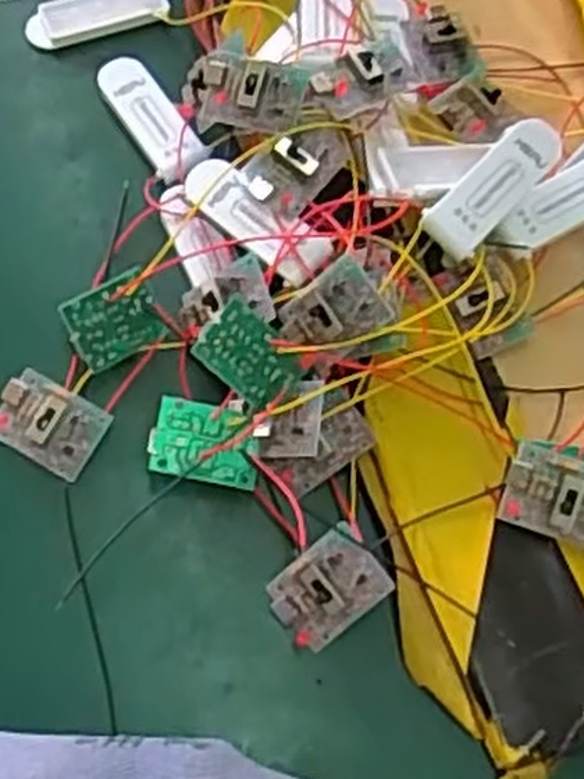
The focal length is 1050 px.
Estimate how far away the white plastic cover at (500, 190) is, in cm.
36.2
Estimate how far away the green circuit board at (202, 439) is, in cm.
35.1
